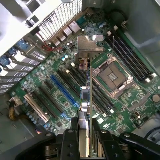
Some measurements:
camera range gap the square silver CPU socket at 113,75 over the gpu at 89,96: 189 millimetres
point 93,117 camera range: 334 millimetres
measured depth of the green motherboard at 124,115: 336 millimetres
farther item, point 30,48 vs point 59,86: point 59,86
